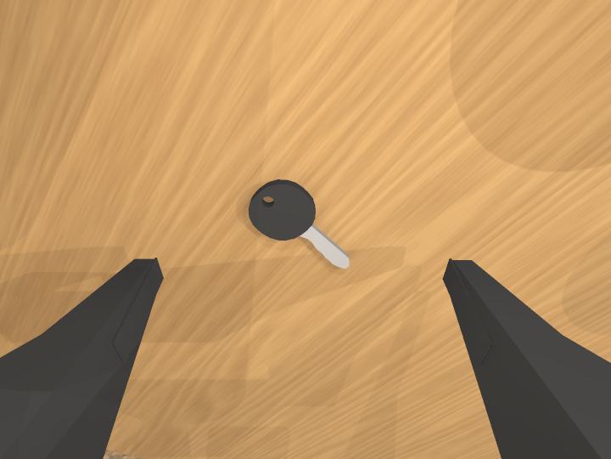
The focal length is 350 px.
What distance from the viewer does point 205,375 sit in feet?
0.569

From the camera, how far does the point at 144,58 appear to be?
8.9cm

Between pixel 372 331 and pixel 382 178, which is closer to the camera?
pixel 382 178

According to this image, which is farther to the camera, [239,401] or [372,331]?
[239,401]

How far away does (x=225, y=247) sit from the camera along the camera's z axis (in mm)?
126

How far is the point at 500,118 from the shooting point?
99 millimetres

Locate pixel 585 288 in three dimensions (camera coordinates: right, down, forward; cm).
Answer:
(11.3, 2.4, 14.1)

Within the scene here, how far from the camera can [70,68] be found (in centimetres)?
9.0

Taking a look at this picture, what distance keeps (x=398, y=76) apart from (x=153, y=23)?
63 millimetres

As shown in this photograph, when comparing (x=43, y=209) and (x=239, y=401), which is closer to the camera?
(x=43, y=209)

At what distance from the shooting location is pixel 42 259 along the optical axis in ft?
0.420

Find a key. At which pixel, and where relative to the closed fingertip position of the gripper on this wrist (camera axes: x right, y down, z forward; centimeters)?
(292, 218), offset (-0.4, -1.7, -0.3)

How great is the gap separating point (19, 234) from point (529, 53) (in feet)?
0.547

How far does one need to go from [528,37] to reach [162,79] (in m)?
0.094

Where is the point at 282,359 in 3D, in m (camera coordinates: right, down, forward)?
(-0.011, 0.062, 0.166)

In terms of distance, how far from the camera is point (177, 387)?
179mm

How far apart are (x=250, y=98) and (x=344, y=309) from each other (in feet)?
0.301

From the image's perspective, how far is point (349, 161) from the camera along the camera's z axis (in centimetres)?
10.7
